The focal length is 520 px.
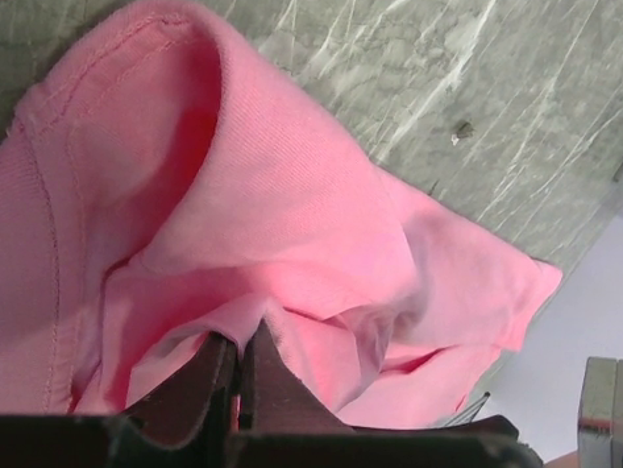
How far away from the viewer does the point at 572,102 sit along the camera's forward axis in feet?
1.152

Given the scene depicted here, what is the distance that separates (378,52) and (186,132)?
0.274ft

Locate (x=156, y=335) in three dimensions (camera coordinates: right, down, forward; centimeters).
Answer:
(-4.8, 3.2, 15.5)

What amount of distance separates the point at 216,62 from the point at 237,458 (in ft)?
0.332

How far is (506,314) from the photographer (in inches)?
20.23

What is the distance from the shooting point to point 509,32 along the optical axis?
23.8cm

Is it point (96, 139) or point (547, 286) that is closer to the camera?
point (96, 139)

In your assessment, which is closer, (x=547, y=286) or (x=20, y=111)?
(x=20, y=111)

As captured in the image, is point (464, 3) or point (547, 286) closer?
point (464, 3)

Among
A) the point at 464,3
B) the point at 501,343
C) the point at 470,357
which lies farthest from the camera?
the point at 501,343

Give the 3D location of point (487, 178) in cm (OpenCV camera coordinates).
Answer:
(10.4, -3.2, 31.9)

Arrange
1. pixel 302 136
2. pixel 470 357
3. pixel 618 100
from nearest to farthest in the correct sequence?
pixel 302 136, pixel 618 100, pixel 470 357

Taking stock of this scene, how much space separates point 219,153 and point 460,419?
32.96 inches

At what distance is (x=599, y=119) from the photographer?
418 millimetres

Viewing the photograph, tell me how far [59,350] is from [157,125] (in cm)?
7.0

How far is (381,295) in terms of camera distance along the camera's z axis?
0.222 m

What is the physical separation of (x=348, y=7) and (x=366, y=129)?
0.167 feet

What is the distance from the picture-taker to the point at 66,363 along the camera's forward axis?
0.142 meters

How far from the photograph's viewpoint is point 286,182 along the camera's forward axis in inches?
5.25

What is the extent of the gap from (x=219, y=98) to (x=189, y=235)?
34mm

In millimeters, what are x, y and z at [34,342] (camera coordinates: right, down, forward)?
(-75, 29, 131)

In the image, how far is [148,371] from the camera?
15.9cm

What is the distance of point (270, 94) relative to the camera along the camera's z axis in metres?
0.117
